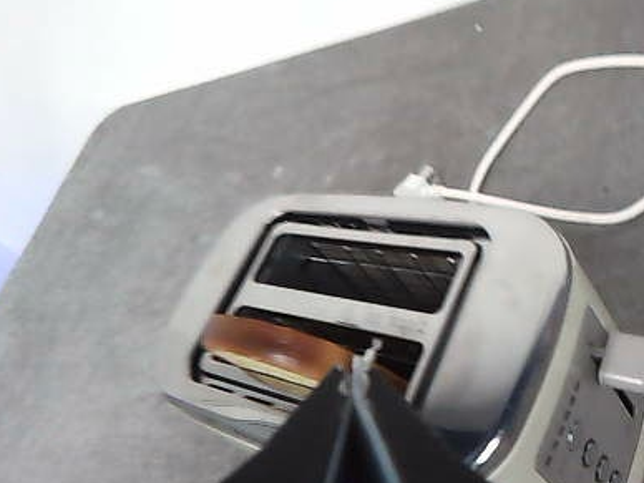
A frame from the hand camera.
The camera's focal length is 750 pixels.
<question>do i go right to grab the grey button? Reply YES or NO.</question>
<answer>YES.</answer>
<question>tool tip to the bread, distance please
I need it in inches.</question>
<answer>9.5 inches.</answer>
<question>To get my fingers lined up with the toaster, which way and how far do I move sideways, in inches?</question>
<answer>2.7 inches to the right.</answer>
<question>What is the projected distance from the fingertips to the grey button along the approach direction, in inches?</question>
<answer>7.3 inches.</answer>
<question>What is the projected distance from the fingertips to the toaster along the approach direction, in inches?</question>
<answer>7.1 inches.</answer>
